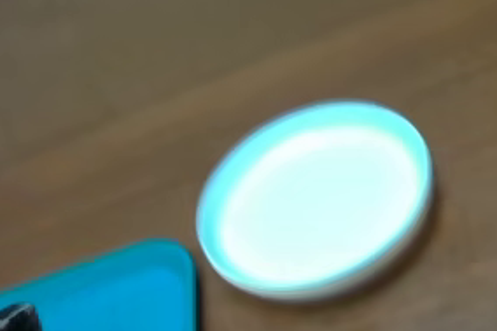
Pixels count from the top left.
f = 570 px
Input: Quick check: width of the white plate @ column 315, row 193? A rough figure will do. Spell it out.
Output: eighteen centimetres
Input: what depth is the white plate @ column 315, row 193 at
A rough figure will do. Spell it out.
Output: forty-six centimetres
